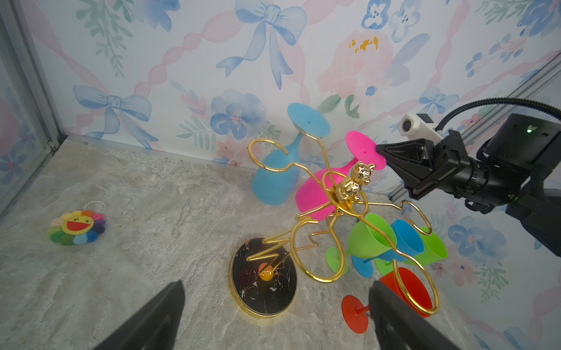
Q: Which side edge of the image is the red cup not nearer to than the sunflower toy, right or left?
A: left
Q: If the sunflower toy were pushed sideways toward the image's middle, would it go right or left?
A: right
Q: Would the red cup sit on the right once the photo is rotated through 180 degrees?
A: no
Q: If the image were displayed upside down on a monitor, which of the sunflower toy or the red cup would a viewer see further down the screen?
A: the sunflower toy
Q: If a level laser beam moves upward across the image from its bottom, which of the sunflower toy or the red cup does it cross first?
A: the red cup
